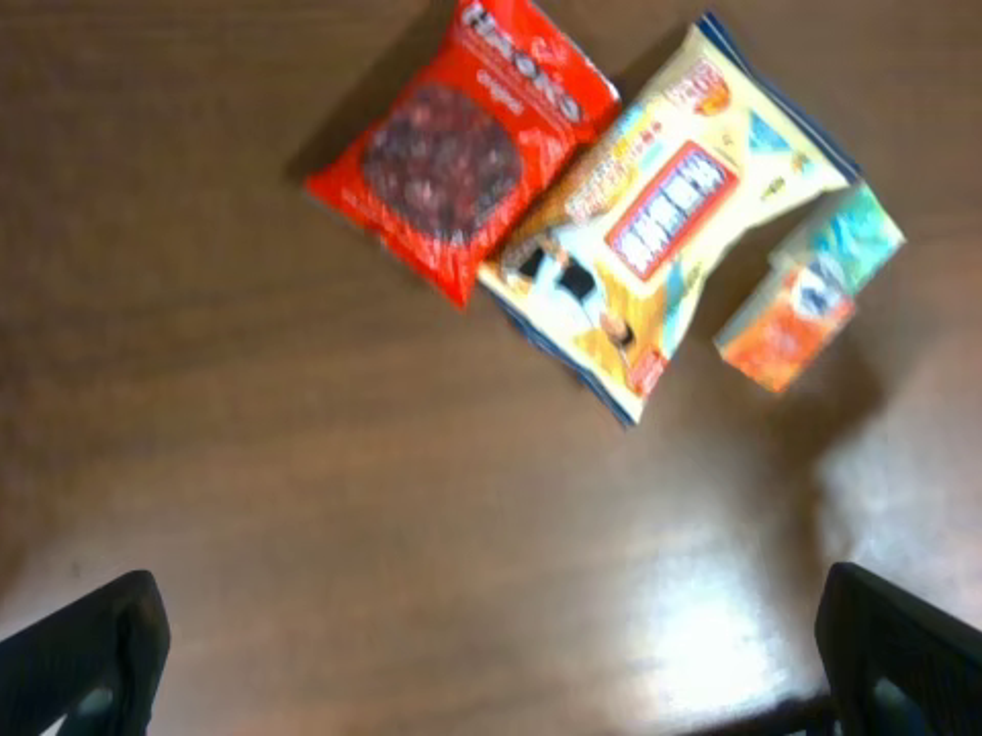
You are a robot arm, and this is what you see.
1. Sideways distance, fingertips to the packet located at <710, 156>? Answer in cm.
Estimate: 12.7 centimetres to the right.
2. Looking down from my wrist, is the red bag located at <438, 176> off to my left?
yes
3. How far should the end effector advance along its axis to be level with the packet located at <710, 156>? Answer in cm.
Close to 33.9 centimetres.
4. How far does the arm still need to advance before the fingertips are even with the red bag? Answer in cm.
Estimated 31.4 centimetres.
5. by how far is the packet located at <710, 156> above or below the gripper axis in the wrist cam image
Answer in cm.
1.3 centimetres up relative to the gripper axis.
